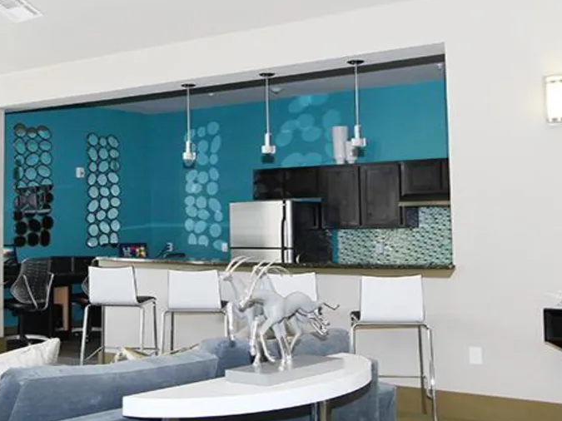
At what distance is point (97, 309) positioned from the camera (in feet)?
30.4

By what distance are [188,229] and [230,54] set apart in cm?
444

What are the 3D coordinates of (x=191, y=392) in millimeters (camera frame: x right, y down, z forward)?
(-262, 520, 2492)

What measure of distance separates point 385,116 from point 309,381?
6942mm

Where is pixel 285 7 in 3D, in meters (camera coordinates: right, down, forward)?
(0.02, -1.46, 6.28)

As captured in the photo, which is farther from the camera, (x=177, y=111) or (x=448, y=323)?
(x=177, y=111)

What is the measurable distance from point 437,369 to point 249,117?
5.14m

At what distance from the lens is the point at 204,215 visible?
35.2 feet

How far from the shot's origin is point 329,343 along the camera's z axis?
397 cm

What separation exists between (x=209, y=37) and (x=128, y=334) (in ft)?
8.63

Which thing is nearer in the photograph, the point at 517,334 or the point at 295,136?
the point at 517,334

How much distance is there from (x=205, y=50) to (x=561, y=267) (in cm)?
311

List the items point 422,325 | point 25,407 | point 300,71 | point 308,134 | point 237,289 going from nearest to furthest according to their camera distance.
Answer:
point 25,407
point 237,289
point 422,325
point 300,71
point 308,134

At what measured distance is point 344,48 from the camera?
20.4ft

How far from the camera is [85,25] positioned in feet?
22.9

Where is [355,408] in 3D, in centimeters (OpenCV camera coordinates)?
(29, 82, 369)

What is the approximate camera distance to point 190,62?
697 centimetres

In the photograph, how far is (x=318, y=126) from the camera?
978 cm

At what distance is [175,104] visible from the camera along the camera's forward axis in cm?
1051

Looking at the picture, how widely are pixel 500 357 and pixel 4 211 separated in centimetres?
581

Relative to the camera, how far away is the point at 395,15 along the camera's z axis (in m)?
6.02

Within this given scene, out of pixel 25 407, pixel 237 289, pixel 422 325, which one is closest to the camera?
pixel 25 407

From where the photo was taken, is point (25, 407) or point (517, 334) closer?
point (25, 407)
